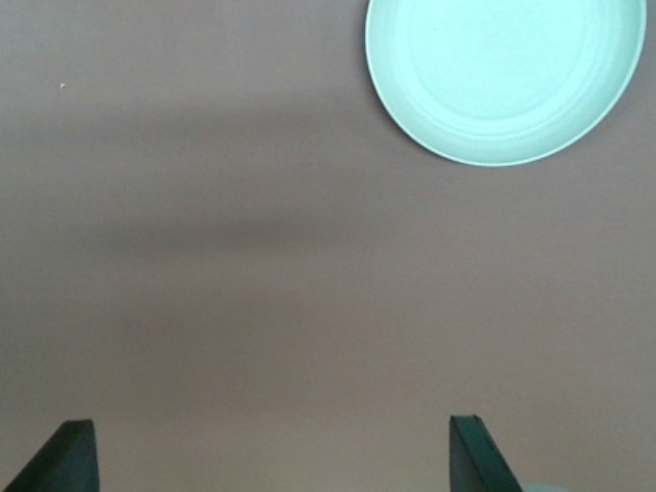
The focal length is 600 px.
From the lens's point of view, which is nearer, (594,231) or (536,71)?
(536,71)

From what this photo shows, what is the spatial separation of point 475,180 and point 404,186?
65 millimetres

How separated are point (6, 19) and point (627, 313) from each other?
25.45 inches

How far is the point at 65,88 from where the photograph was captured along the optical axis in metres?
0.55

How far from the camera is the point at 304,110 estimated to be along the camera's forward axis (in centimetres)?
54.0

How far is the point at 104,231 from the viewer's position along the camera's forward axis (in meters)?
0.59

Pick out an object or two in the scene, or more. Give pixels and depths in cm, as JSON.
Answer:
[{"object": "green plate", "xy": [503, 25], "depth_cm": 49.9}]

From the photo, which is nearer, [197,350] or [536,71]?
[536,71]

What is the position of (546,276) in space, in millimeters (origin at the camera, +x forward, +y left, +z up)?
(579, -209, -28)

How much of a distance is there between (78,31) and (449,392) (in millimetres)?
504

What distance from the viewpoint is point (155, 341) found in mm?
633

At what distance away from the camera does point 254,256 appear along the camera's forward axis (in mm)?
592

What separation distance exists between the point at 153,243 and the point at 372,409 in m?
0.28

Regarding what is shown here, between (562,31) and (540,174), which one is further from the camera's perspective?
(540,174)

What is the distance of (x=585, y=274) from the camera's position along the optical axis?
576 millimetres

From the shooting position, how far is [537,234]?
22.24 inches

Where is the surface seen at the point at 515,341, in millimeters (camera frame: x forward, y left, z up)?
(605, -186, -94)

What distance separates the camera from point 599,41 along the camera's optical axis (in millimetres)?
495
